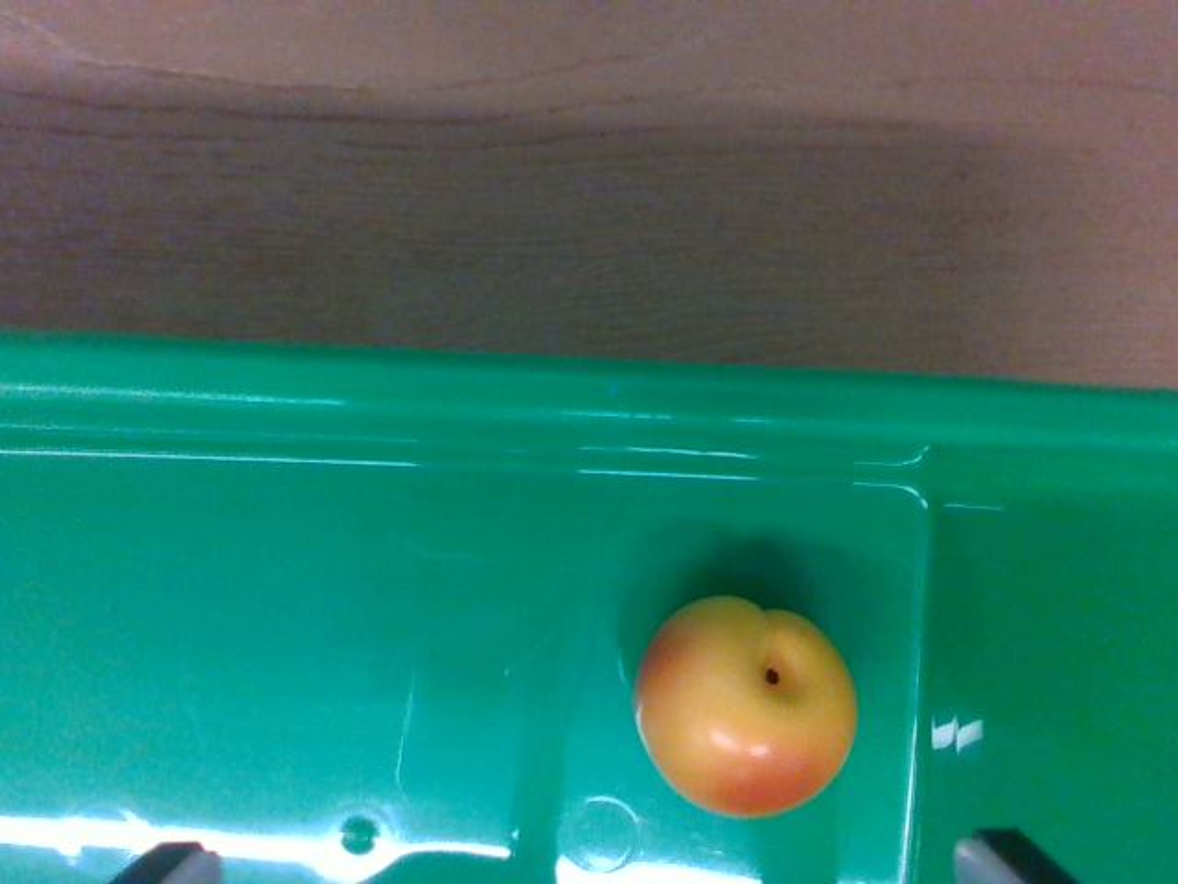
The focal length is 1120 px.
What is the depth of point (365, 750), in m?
0.344
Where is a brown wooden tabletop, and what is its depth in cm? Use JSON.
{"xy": [554, 203], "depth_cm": 33.6}
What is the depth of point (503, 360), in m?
0.210
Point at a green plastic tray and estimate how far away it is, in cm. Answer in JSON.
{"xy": [278, 608], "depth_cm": 33.7}
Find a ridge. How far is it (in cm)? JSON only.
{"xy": [917, 663], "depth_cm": 35.6}
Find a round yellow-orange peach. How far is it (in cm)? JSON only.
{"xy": [746, 704], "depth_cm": 29.7}
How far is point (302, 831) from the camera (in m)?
0.344
